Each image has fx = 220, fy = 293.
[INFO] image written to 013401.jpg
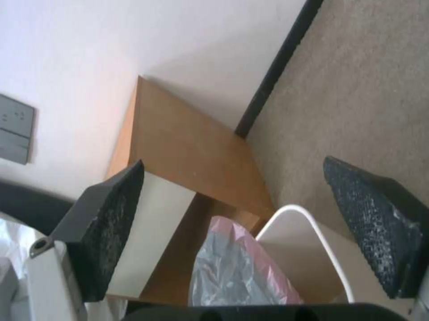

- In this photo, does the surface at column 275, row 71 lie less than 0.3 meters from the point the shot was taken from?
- No.
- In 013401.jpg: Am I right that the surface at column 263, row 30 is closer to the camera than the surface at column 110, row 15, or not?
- No.
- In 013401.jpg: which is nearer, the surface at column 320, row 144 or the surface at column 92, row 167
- The surface at column 320, row 144.
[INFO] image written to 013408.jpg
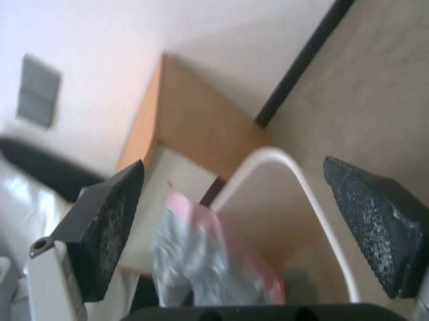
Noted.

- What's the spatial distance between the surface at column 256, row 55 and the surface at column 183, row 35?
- 0.244 meters.
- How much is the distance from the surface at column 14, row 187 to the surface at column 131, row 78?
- 0.463 meters.
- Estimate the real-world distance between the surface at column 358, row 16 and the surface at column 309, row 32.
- 0.137 meters.
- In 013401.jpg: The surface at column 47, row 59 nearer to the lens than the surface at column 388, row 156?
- No.
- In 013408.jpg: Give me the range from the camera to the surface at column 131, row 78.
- 0.702 meters.
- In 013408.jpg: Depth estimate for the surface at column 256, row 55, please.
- 0.723 meters.
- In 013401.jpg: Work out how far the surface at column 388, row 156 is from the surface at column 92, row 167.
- 0.891 meters.
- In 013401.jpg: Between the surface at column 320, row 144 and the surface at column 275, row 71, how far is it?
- 0.289 meters.
